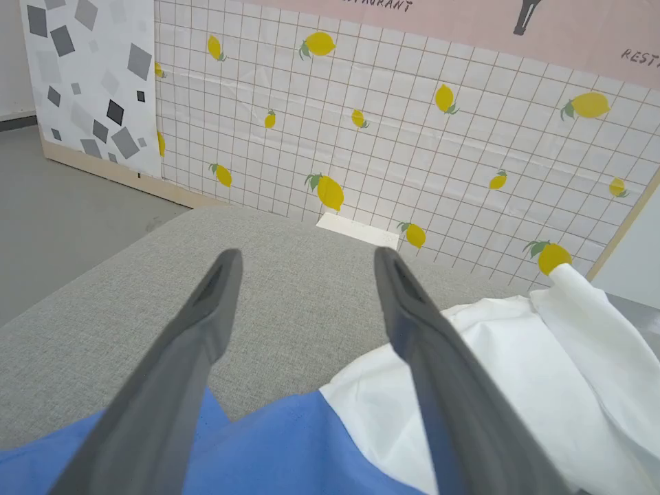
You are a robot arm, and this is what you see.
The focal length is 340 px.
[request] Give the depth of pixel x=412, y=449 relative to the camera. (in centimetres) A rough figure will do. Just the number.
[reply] 21
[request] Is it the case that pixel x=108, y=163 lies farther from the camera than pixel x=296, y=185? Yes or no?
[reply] yes
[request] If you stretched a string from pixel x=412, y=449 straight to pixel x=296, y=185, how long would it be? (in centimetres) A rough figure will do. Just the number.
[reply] 85
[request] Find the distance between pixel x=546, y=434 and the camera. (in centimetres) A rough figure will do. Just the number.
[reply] 23
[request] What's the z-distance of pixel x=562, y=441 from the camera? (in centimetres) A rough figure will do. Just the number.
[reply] 22
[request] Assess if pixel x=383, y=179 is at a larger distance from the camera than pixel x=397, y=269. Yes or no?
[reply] yes
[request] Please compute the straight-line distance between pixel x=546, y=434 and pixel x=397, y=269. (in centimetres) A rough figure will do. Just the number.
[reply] 19
